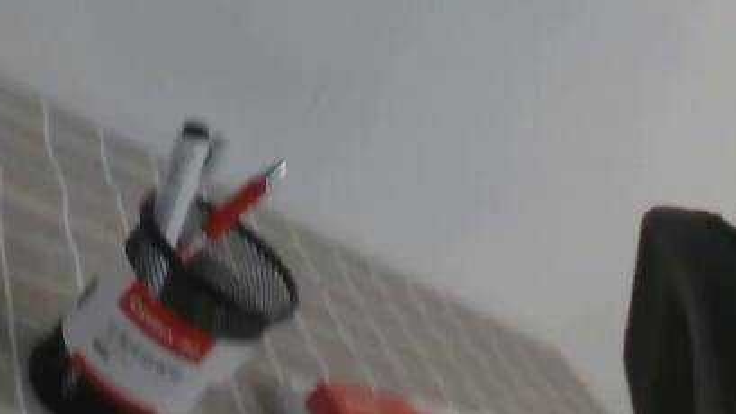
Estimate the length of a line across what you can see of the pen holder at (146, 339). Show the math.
Real size: about 7.7 cm
Opposite edges: (95, 279), (226, 379)
Apparent size = sqrt((226 - 95)^2 + (379 - 279)^2) = 165 px
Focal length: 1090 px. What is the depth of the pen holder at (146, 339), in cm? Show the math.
Distance = focal length * real size / apparent size = 1090 * 7.7 / 165 = 50.9 cm
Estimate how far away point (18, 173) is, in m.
0.706
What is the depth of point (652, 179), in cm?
105.1
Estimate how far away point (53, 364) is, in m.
0.514
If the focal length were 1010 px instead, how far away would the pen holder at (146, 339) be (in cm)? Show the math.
Distance = focal length * real size / apparent size = 1010 * 7.7 / 165 = 47.1 cm
